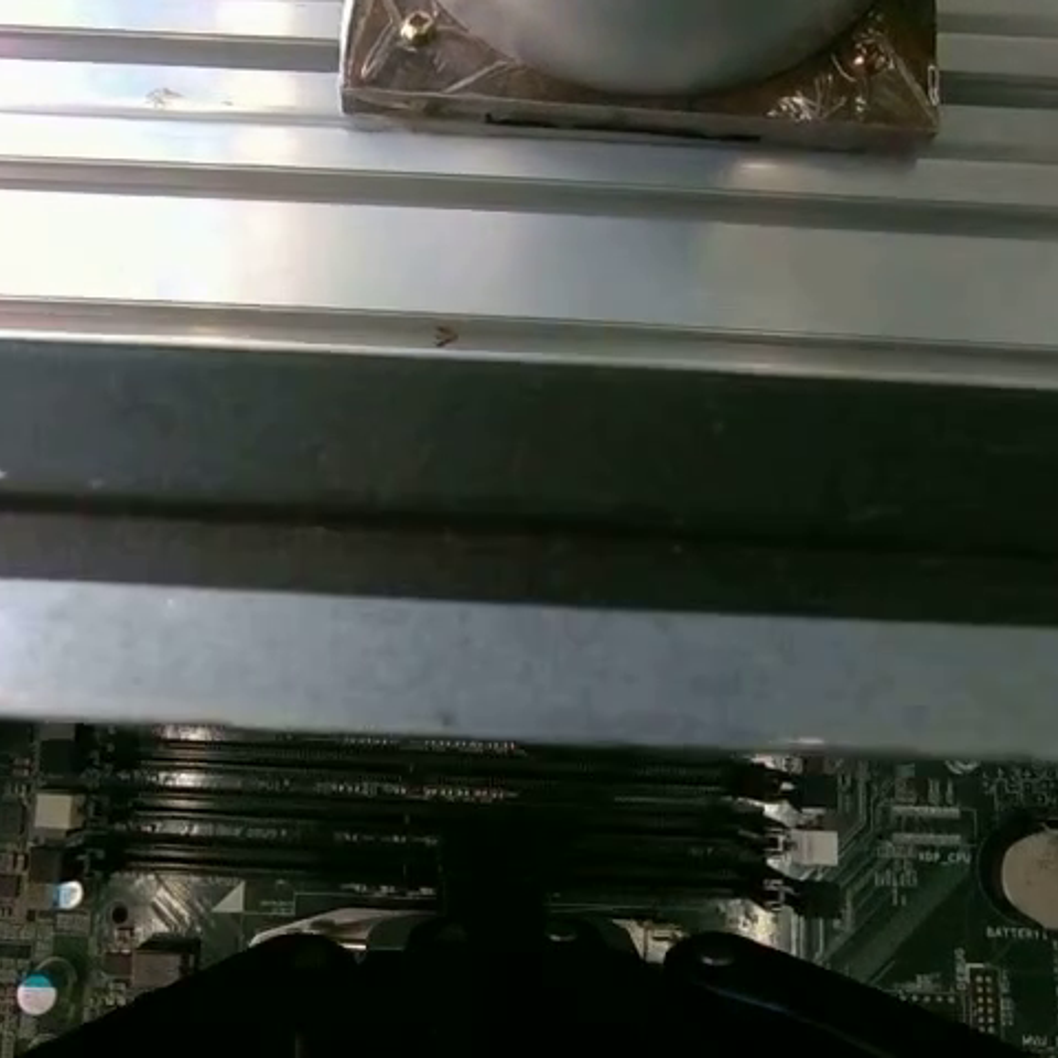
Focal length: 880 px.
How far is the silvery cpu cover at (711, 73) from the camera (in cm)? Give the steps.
True span ≈ 15.8 cm
Endpoints: (342, 73), (937, 73)
Apparent span = 937 - 342 = 595 px
Depth = focal length × true span / apparent span = 880 × 15.8 / 595 = 23.4 cm
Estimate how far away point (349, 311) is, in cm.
23.0
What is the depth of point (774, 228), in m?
0.234
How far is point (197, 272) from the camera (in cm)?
23.1
